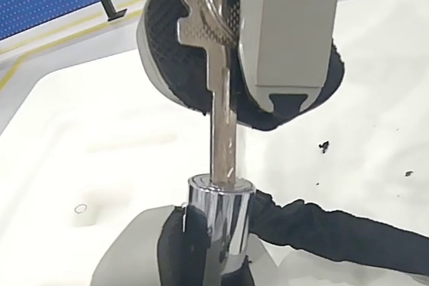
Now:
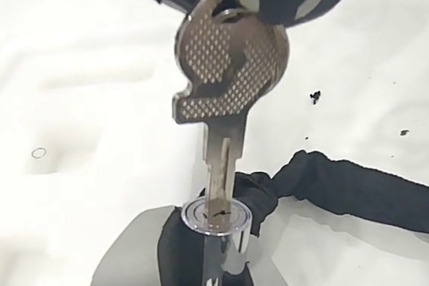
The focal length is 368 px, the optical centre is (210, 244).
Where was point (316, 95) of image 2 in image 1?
[324, 145]
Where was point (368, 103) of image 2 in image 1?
[373, 149]
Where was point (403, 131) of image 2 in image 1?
[407, 172]
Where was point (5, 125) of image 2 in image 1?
[52, 186]
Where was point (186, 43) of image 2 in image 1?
moved
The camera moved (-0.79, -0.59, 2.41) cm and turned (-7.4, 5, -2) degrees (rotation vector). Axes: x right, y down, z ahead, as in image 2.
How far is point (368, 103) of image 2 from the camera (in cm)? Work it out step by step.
Match in image 1: (373, 149)
Lens distortion: small
Corrected for the turn = (373, 149) rotated by (7.4, -5, 2) degrees = (346, 106)
Shift in x = 346 - 368 = -22 px
Pixels from centre = 346 - 210 = 136 px
Depth = (focal length × move right - pixels from centre × move ahead) / shift = (368 × (-0.79) - 136 × 2.41) / (-22) = (-290.72 - 327.76) / (-22) = -618.48 / (-22) = 28.1 cm
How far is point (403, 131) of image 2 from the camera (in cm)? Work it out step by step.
Match in image 1: (407, 172)
Lens distortion: small
Corrected for the turn = (407, 172) rotated by (7.4, -5, 2) degrees = (376, 132)
Shift in x = 376 - 403 = -27 px
Pixels from centre = 376 - 210 = 166 px
Depth = (focal length × move right - pixels from centre × move ahead) / shift = (368 × (-0.79) - 166 × 2.41) / (-27) = (-290.72 - 400.06) / (-27) = -690.78 / (-27) = 25.6 cm
